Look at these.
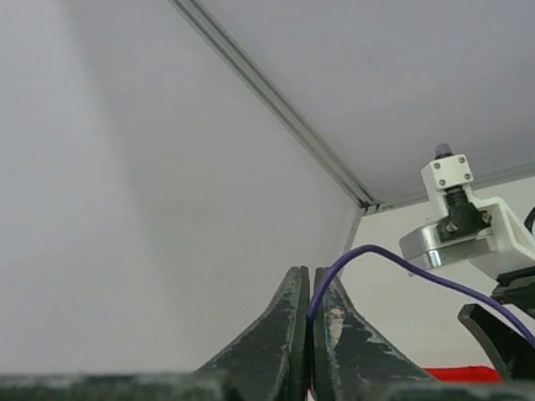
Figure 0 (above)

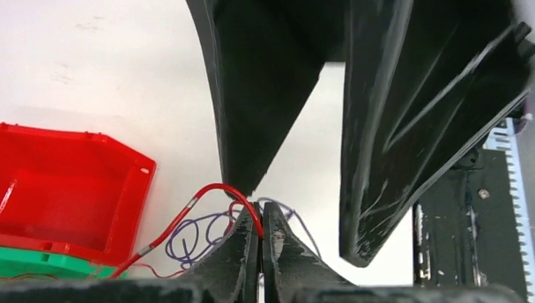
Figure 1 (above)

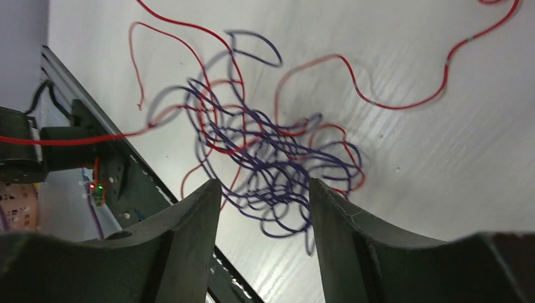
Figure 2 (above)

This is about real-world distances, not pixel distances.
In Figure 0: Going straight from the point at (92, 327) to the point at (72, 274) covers 7.6 cm.
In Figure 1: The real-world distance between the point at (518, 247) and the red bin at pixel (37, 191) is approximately 54.6 cm.
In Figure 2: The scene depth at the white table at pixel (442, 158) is 14.2 cm.
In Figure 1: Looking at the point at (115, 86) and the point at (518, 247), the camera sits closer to the point at (518, 247).
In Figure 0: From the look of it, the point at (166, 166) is 84.0 cm from the camera.
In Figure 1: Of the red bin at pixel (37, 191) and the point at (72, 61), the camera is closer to the red bin at pixel (37, 191).
